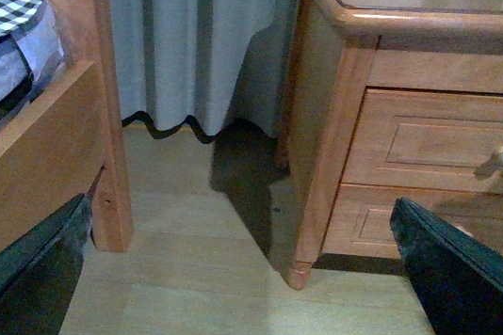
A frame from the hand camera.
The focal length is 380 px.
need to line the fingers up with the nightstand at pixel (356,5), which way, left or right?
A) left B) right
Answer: B
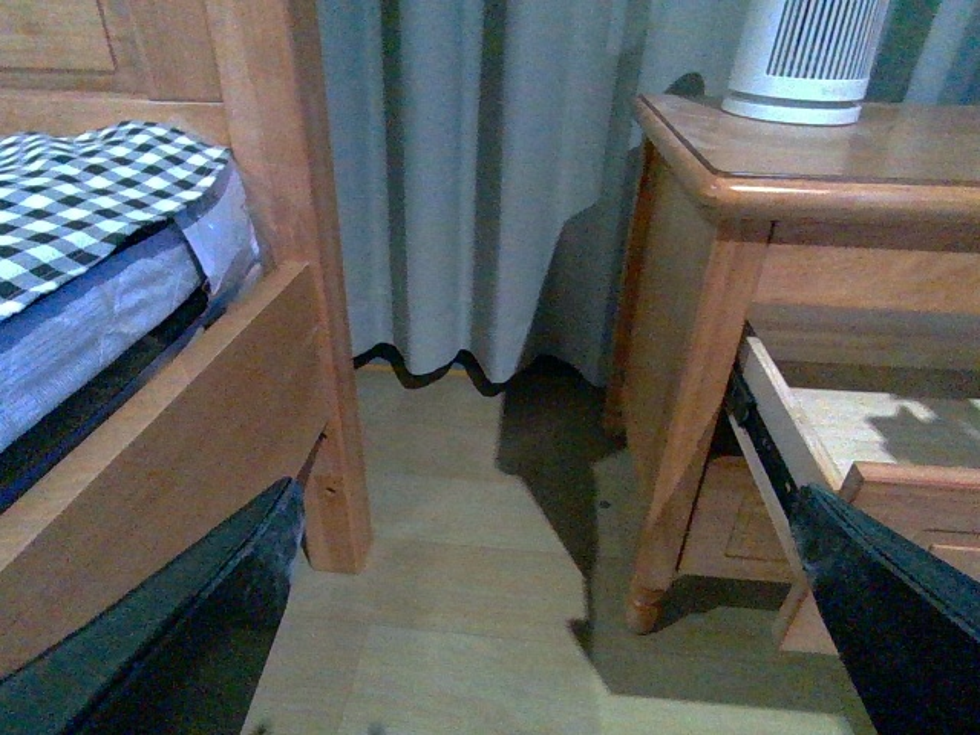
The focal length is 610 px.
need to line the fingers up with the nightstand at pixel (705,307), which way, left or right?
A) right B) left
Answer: A
